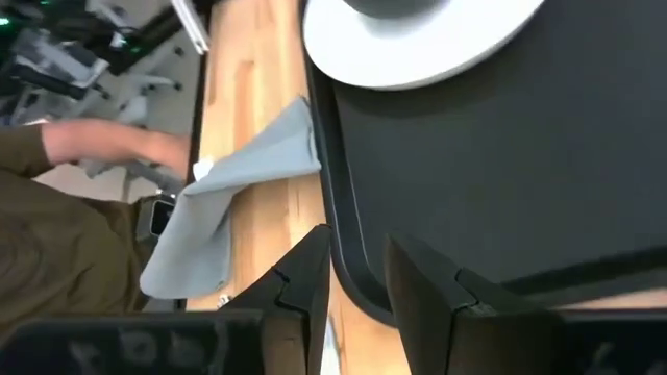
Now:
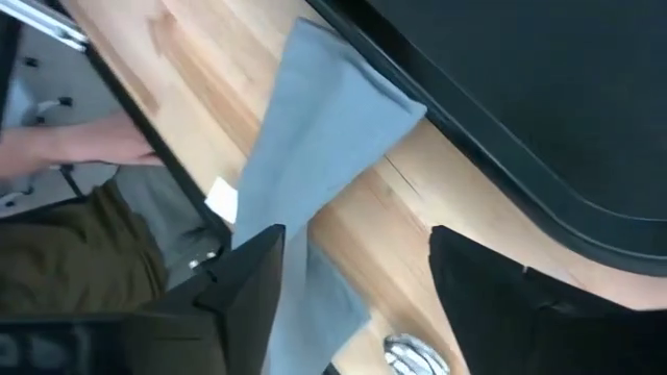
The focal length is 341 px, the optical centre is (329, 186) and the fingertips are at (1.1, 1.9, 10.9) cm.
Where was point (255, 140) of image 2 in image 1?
[243, 144]
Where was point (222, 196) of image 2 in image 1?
[205, 165]
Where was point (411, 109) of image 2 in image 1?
[313, 163]
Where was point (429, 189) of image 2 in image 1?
[305, 221]
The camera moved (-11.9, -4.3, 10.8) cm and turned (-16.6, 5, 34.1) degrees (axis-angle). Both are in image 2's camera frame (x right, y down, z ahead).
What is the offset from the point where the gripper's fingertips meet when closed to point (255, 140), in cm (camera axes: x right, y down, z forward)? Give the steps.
Same point in image 1: (243, 144)
Lens distortion: small
With the camera's turn undone = (243, 144) rotated by (16.6, -5, -34.1) degrees = (166, 112)
Disparity in x = 166 - 255 = -89 px
Pixels from centre = 166 - 329 = -163 px
Depth = (focal length · move right - pixels from centre · move ahead) / disparity = (341 · (-11.9) - (-163) · 10.8) / (-89) = (-4057.9 - (-1760.4)) / (-89) = -2297.5 / (-89) = 25.8 cm
Right of the camera = (x - centre x) · depth / focal length = (255 - 329) · 25.8 / 341 = -5.6 cm
Down from the camera = (y - centre y) · depth / focal length = (140 - 186) · 25.8 / 341 = -3.5 cm
Offset = (right, down, depth) - fingertips = (-5.6, -3.5, 25.8) - (1.1, 1.9, 10.9) = (-6.7, -5.4, 14.9) cm
Would the fingertips close on that exact spot? no
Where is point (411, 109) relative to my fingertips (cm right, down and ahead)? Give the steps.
Same point in image 1: (313, 163)
Lens distortion: small
With the camera's turn undone = (313, 163) rotated by (16.6, -5, -34.1) degrees = (242, 88)
Disparity in x = 242 - 411 = -169 px
Pixels from centre = 242 - 329 = -87 px
Depth = (focal length · move right - pixels from centre · move ahead) / disparity = (341 · (-11.9) - (-87) · 10.8) / (-169) = (-4057.9 - (-939.6)) / (-169) = -3118.3 / (-169) = 18.5 cm
Right of the camera = (x - centre x) · depth / focal length = (411 - 329) · 18.5 / 341 = 4.4 cm
Down from the camera = (y - centre y) · depth / focal length = (109 - 186) · 18.5 / 341 = -4.2 cm
Offset = (right, down, depth) - fingertips = (4.4, -4.2, 18.5) - (1.1, 1.9, 10.9) = (3.3, -6.1, 7.6) cm
Would the fingertips close on that exact spot? no
